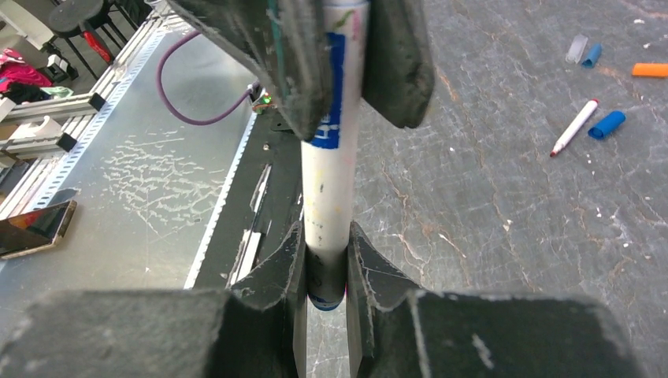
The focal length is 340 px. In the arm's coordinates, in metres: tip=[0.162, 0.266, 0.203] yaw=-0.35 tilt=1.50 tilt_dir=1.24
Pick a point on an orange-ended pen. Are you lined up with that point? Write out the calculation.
Orange-ended pen: pixel (646, 70)
Going straight down, the gripper lands at: (328, 228)
Offset right in the image ≈ 0.305 m
Offset up in the image ≈ 0.241 m
Image right, in the arm's axes = (cos(yaw), sin(yaw)) = (cos(-0.35), sin(-0.35)) = (0.939, -0.343)
Image up, in the arm's axes = (-sin(yaw), cos(yaw)) = (0.343, 0.939)
Move = offset right × image right + offset up × image up = 0.305 × (0.939, -0.343) + 0.241 × (0.343, 0.939) = (0.369, 0.122) m
Goal = tip + move = (0.162, 0.266) + (0.369, 0.122) = (0.531, 0.388) m
Distance to move = √(0.369² + 0.122²) = 0.389 m
Lined up (within 0.02 m)? 0.389 ≥ 0.02, so no
